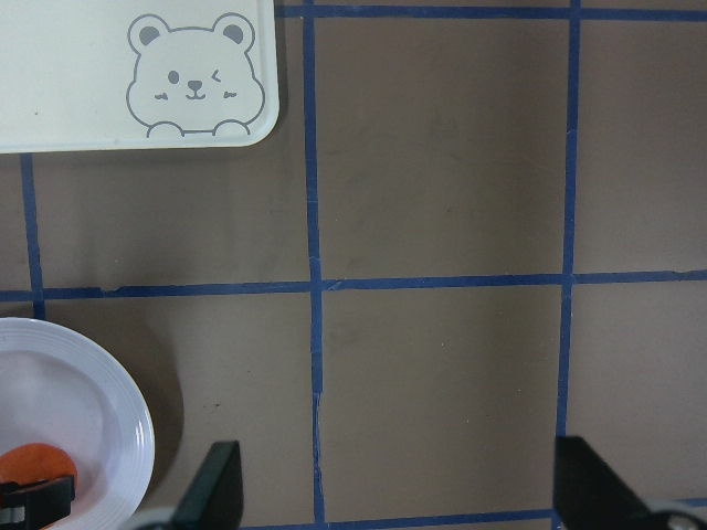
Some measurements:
Question: What's the along-axis gap between the gripper tips and the round plate at (70,398)? Report lengths in centimeters. Roughly is fine. Tell me briefly.
Answer: 29 cm more.

Question: Which way, and how far, should the hand shift sideways to be centered on the round plate at (70,398)? Report lengths in centimeters. Roughly is fine. Tell me briefly.
Answer: Looks like 27 cm left.

